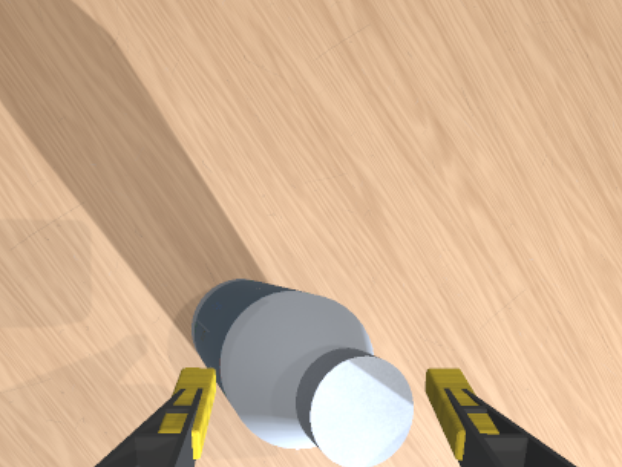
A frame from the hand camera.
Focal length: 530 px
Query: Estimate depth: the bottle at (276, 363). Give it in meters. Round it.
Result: Its depth is about 0.17 m.
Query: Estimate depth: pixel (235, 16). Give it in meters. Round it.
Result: Its depth is about 0.31 m.
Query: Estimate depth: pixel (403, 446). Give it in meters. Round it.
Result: Its depth is about 0.33 m.
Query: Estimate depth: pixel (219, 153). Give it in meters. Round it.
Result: Its depth is about 0.30 m.
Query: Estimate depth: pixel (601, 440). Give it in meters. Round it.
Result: Its depth is about 0.38 m.
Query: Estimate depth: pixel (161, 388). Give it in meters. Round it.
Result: Its depth is about 0.29 m.
